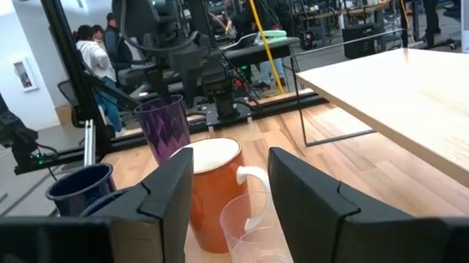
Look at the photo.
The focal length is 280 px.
Is the translucent purple tumbler's pixel column index in the image lower than the white handle's?
A. yes B. no

A

If the dark navy mug located at column 89, row 191 tows the translucent purple tumbler behind it, which way is the pair heading in the image, left or right?
A. left B. right

A

If the white handle were turned to face the dark navy mug located at column 89, row 191, would it be facing to the left or right in the photo?
A. right B. left

B

